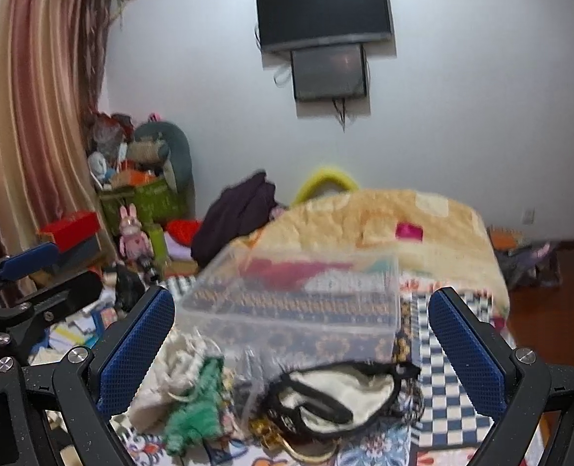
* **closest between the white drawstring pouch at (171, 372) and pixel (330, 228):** the white drawstring pouch at (171, 372)
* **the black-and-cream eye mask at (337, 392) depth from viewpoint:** 0.272 metres
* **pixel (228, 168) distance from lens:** 1.901 metres
